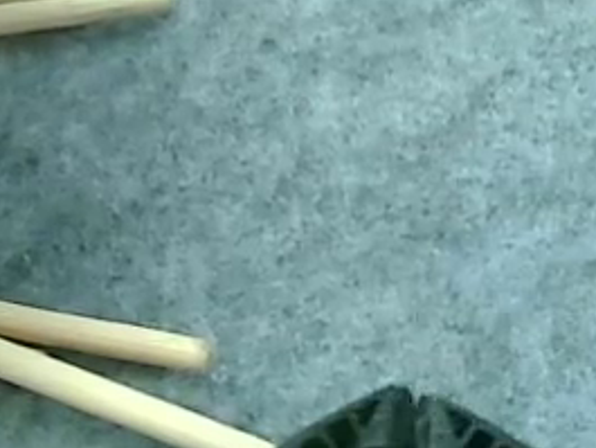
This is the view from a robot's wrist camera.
Q1. Depth to the point at (30, 84), please. I need it in mm. Leave out the unit.
A1. 204

Q2. How far away does the point at (356, 239) sit from the point where this was shot, in mm? Leave out the unit.
A2. 176

Q3. Estimate how far the point at (513, 302) lies from the point at (133, 264) in the physical scene. I need it in mm. Leave out the unit.
A3. 66

Q4. If I'm looking through this camera, how far away is the point at (513, 302), in mm? Leave out the unit.
A4. 165

Q5. Depth to the point at (437, 187), please. I need it in mm. Leave out the unit.
A5. 176

Q6. From this vantage point, how far off is the point at (91, 296), in mm? Leave out the unit.
A6. 184

